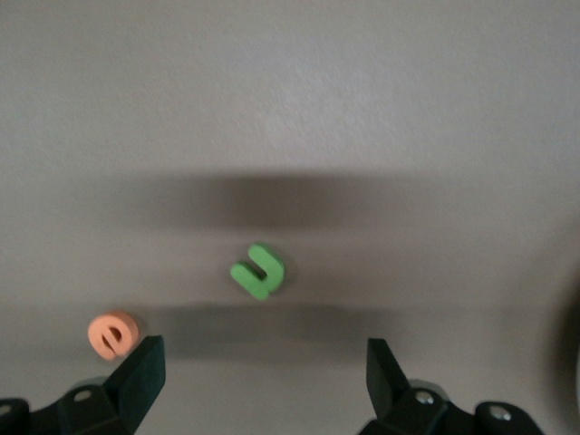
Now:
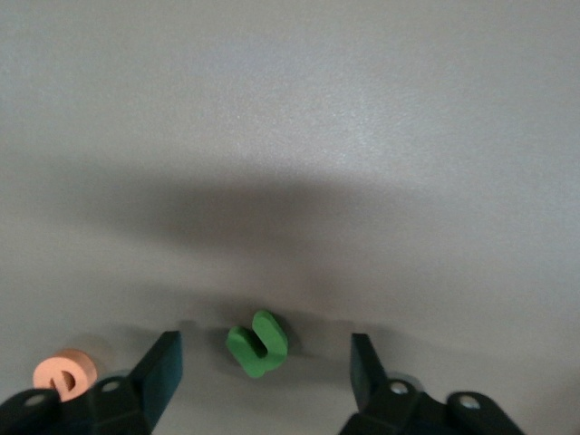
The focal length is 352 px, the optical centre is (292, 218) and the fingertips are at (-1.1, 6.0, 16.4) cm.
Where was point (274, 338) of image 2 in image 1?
[270, 262]
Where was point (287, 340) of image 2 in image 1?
[283, 263]
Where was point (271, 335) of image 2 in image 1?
[267, 260]
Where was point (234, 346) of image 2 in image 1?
[238, 276]
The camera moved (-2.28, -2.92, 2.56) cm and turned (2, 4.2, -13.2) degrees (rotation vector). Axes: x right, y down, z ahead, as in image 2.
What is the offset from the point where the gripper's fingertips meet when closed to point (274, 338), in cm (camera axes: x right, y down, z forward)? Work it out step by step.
Match in image 1: (270, 262)
Lens distortion: small
Without the rotation = (270, 262) rotated by (-2, -4.2, 13.2) degrees = (233, 266)
Shift in y = 266 - 338 = -72 px
Pixels from centre = 266 - 218 = 48 px
Depth = (focal length × move down - pixels from centre × move ahead) / shift = (352 × (-2.92) - 48 × 2.56) / (-72) = (-1027.84 - 122.88) / (-72) = -1150.72 / (-72) = 16.0 cm
Right of the camera = (x - centre x) × depth / focal length = (274 - 292) × 16.0 / 352 = -0.8 cm
Down from the camera = (y - centre y) × depth / focal length = (338 - 218) × 16.0 / 352 = 5.5 cm
Offset = (right, down, depth) - fingertips = (-0.8, 5.5, 16.0) - (-1.1, 6.0, 16.4) = (0.3, -0.5, -0.4) cm
Would closing now pinch that exact spot? yes
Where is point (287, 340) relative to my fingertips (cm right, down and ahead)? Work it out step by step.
Match in image 1: (283, 263)
Lens distortion: small
Without the rotation = (283, 263) rotated by (-2, -4.2, 13.2) degrees = (246, 269)
Shift in y = 269 - 340 = -71 px
Pixels from centre = 269 - 218 = 51 px
Depth = (focal length × move down - pixels from centre × move ahead) / shift = (352 × (-2.92) - 51 × 2.56) / (-71) = (-1027.84 - 130.56) / (-71) = -1158.4 / (-71) = 16.3 cm
Right of the camera = (x - centre x) × depth / focal length = (287 - 292) × 16.3 / 352 = -0.2 cm
Down from the camera = (y - centre y) × depth / focal length = (340 - 218) × 16.3 / 352 = 5.6 cm
Offset = (right, down, depth) - fingertips = (-0.2, 5.6, 16.3) - (-1.1, 6.0, 16.4) = (0.9, -0.4, -0.1) cm
Would closing now pinch that exact spot? yes
